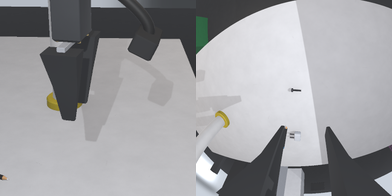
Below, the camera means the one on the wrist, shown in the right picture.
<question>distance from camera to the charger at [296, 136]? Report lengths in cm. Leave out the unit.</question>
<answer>35.6</answer>
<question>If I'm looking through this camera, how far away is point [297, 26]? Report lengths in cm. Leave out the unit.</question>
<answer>22.7</answer>
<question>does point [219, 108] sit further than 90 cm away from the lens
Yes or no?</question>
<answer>No</answer>
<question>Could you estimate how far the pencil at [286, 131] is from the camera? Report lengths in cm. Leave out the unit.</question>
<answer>37.2</answer>
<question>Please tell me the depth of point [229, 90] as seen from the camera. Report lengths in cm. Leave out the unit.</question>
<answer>34.1</answer>
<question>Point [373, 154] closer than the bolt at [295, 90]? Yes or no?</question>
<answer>No</answer>
